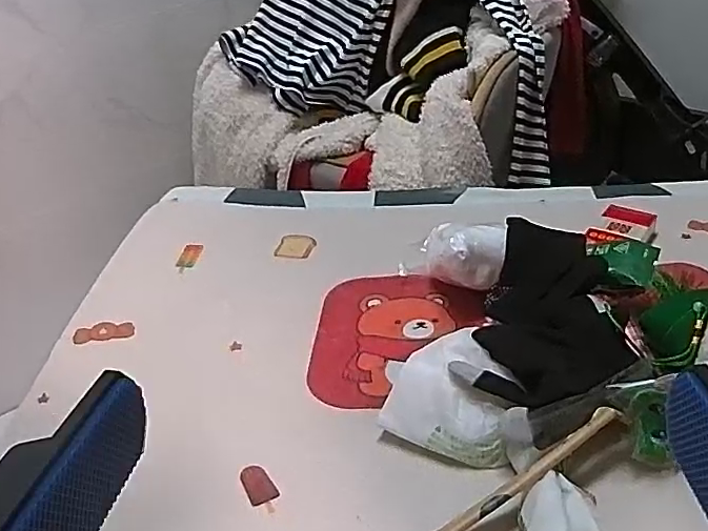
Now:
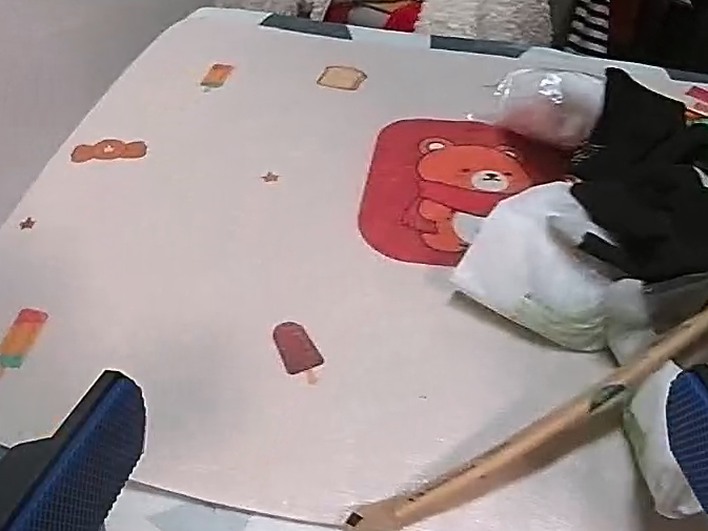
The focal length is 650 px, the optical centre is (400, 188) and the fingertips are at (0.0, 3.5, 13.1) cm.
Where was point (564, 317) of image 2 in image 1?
[466, 443]
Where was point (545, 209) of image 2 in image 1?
[450, 356]
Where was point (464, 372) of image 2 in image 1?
[390, 495]
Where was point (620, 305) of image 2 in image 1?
[511, 429]
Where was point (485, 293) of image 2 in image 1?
[404, 430]
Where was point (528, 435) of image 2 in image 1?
out of view
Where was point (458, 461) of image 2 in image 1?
out of view
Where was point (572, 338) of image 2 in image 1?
[478, 459]
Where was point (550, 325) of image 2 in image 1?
[457, 451]
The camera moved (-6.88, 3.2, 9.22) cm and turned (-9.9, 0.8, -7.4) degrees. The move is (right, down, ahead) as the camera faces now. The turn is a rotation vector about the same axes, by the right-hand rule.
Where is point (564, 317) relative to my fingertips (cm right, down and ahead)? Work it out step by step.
Same point in image 1: (466, 443)
Lens distortion: noticeable, but triangulation still works here
With the camera's turn undone = (466, 443) rotated by (9.9, -0.8, 7.4) degrees = (429, 326)
Shift in x = 429 − 564 = -135 px
Pixels from centre = 429 − 400 = 29 px
Depth = (focal length × move right − pixels from centre × move ahead) / shift = (650 × (-6.88) − 29 × 9.22) / (-135) = (-4472 − 267.38) / (-135) = -4739.38 / (-135) = 35.1 cm
Right of the camera ≈ 9.2 cm
Down from the camera ≈ 7.2 cm
From the fingertips = (right, down, depth) − fingertips = (9.2, 7.2, 35.1) − (0.0, 3.5, 13.1) = (9.2, 3.7, 22.0) cm
Between the fingers? no
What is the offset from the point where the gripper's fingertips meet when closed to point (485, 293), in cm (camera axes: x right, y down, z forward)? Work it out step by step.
Same point in image 1: (404, 430)
Lens distortion: small
With the camera's turn undone = (404, 430) rotated by (9.9, -0.8, 7.4) degrees = (372, 307)
Shift in x = 372 − 485 = -113 px
Pixels from centre = 372 − 400 = -28 px
Depth = (focal length × move right − pixels from centre × move ahead) / shift = (650 × (-6.88) − (-28) × 9.22) / (-113) = (-4472 − (-258.16)) / (-113) = -4213.84 / (-113) = 37.3 cm
Right of the camera ≈ 4.9 cm
Down from the camera ≈ 6.2 cm
From the fingertips = (right, down, depth) − fingertips = (4.9, 6.2, 37.3) − (0.0, 3.5, 13.1) = (4.9, 2.7, 24.2) cm
Between the fingers? no
